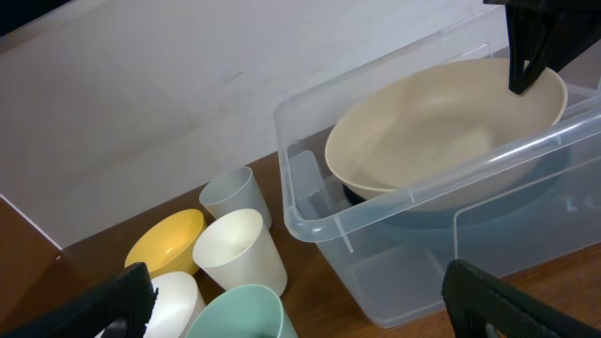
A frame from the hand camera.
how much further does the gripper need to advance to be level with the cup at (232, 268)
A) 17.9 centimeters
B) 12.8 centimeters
B

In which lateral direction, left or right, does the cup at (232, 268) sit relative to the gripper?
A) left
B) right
A

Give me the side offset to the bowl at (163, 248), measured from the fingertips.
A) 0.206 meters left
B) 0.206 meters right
A

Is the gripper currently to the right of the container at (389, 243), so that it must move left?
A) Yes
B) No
B

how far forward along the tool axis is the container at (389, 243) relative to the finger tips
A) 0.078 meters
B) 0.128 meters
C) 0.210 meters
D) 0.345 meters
A

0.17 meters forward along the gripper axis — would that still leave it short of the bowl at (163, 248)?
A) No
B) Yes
B

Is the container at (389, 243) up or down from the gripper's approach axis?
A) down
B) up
A

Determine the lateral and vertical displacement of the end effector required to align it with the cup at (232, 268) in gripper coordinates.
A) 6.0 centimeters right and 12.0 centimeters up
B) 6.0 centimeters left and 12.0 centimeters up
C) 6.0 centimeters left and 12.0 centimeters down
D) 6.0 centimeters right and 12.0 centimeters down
C

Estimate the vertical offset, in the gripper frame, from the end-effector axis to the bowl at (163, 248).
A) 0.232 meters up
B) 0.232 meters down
B

